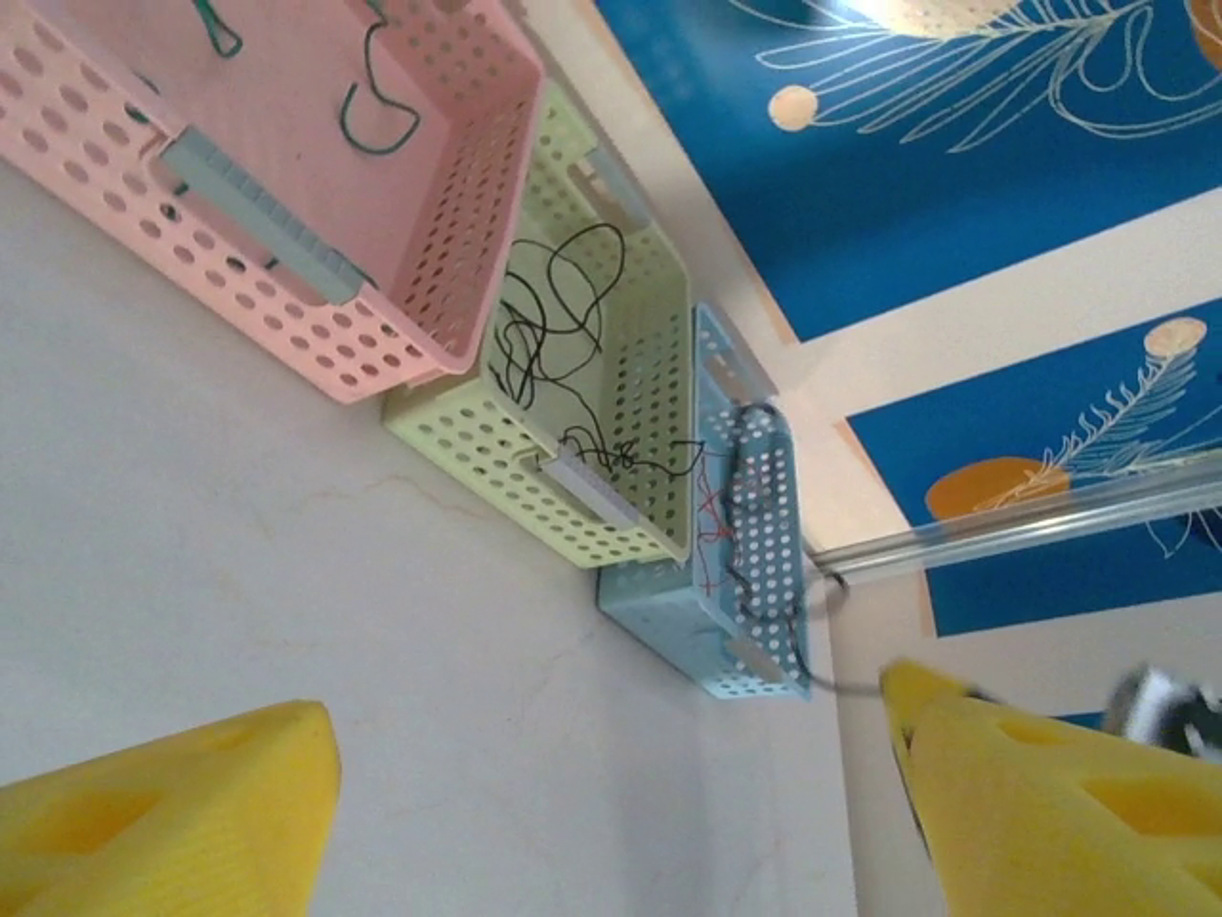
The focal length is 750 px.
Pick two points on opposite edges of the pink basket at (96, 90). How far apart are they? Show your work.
Physical span ~ 21.6 cm
Edge pixels: (65, 201), (518, 201)
Apparent span = 518 - 65 = 453 px
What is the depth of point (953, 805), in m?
0.084
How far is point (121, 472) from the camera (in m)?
0.284
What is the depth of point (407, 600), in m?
0.387
